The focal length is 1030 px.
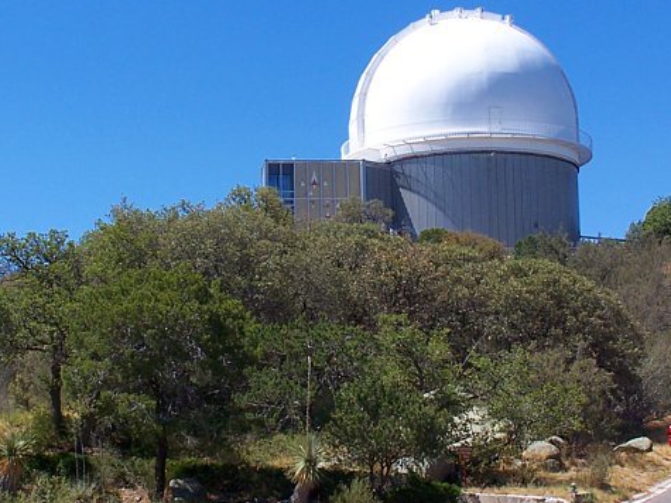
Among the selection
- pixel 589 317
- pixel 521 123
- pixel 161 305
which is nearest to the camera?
pixel 161 305

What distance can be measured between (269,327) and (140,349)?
127 inches

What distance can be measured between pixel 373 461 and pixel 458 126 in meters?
45.9

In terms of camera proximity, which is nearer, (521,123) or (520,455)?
(520,455)

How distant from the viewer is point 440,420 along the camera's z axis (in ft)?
70.1

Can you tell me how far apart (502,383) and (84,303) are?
10.4 m

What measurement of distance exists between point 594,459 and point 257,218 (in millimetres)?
13060

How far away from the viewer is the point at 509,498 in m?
23.4

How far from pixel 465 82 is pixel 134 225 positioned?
36.3 metres

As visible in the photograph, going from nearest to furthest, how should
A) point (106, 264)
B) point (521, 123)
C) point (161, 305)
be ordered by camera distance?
point (161, 305), point (106, 264), point (521, 123)

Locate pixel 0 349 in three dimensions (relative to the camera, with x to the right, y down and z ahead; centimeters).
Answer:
(-858, 252, 2621)

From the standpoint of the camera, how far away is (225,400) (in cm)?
2438

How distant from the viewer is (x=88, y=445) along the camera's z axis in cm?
2869

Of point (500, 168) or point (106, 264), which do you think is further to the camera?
point (500, 168)

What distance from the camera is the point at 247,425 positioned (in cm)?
2322

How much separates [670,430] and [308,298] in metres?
11.5

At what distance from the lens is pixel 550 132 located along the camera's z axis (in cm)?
6706

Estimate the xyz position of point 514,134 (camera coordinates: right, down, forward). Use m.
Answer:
(11.27, -7.33, 65.40)

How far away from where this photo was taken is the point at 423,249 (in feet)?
121

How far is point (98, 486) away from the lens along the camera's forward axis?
24.4 m

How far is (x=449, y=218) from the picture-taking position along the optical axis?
67497 mm

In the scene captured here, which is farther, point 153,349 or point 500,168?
point 500,168

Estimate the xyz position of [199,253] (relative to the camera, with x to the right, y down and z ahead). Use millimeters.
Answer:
(-4031, 63, 30591)
